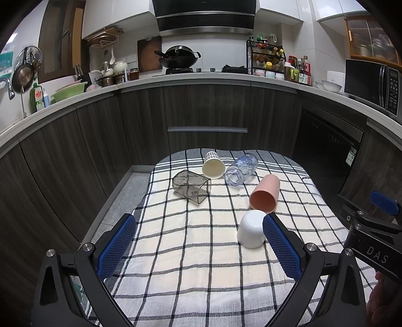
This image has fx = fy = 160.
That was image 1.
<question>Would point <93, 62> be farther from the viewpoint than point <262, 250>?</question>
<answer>Yes.</answer>
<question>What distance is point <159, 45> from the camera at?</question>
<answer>1137 mm, roughly.</answer>
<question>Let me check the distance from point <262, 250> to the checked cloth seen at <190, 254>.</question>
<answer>~153 mm</answer>
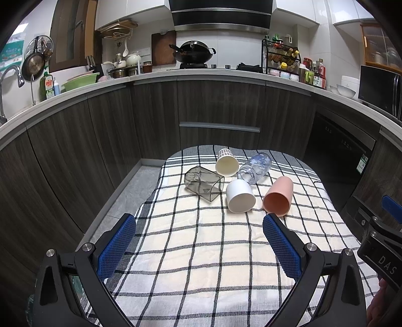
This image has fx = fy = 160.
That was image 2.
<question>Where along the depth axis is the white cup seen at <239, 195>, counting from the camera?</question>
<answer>333 mm from the camera.</answer>
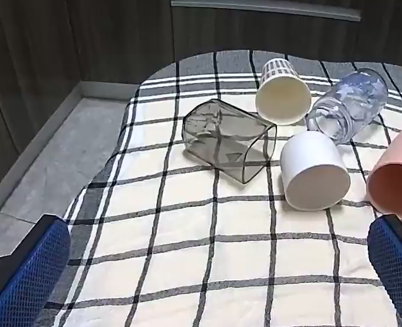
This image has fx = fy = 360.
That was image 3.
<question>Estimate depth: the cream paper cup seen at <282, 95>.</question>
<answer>Somewhere near 453 mm.</answer>
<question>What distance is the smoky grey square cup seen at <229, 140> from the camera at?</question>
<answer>Approximately 376 mm.</answer>
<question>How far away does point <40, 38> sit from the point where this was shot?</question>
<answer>Point <40, 38> sits about 1006 mm away.</answer>
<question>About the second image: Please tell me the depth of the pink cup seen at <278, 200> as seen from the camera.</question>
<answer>It's about 362 mm away.</answer>
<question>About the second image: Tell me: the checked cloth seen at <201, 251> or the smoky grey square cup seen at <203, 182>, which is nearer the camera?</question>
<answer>The checked cloth is closer.</answer>
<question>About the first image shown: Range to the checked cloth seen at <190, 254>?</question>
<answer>285 mm.</answer>
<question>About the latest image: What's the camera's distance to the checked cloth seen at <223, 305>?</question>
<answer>297 mm, roughly.</answer>
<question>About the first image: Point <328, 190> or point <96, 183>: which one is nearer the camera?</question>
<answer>The closer one is point <328, 190>.</answer>
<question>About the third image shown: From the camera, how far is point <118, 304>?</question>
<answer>That's 297 mm.</answer>
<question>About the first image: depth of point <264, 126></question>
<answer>I'd estimate 1014 mm.</answer>
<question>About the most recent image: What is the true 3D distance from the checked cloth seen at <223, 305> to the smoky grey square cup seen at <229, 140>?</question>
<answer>Estimated: 168 mm.</answer>
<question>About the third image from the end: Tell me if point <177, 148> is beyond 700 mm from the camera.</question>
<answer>Yes.</answer>
